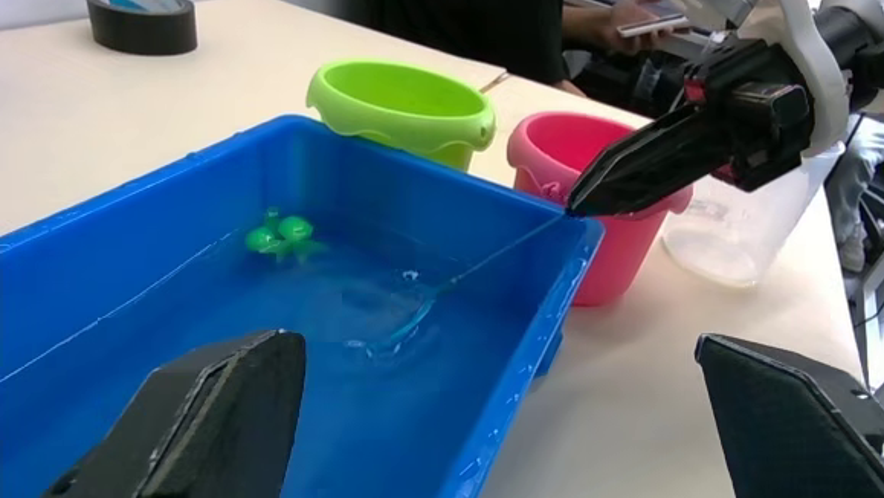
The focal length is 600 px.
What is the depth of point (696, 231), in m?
0.454
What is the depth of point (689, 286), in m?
0.452
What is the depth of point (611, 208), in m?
0.278
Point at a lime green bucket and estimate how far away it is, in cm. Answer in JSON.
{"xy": [391, 92], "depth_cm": 40.6}
